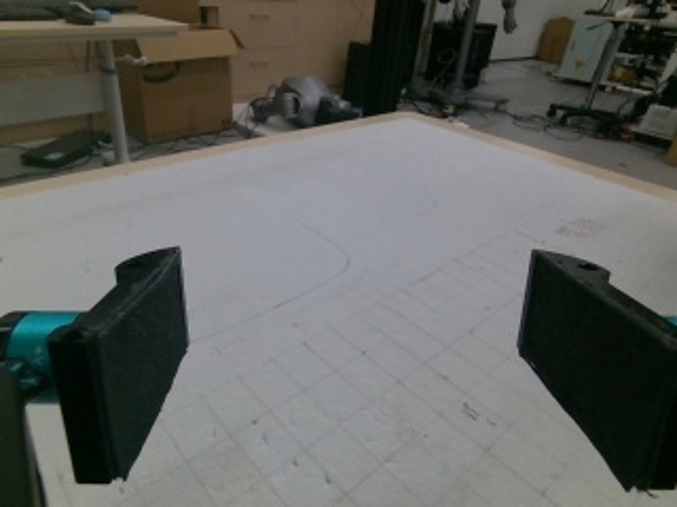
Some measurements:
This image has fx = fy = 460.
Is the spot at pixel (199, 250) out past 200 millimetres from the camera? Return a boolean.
True

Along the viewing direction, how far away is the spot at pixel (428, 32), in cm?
369.3 centimetres.

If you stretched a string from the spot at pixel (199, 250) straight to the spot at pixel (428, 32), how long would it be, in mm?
3903 millimetres.

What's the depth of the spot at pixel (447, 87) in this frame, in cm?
342.8 centimetres.

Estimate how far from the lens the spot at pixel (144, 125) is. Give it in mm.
2221 millimetres.

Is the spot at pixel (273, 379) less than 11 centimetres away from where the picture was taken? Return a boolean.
False

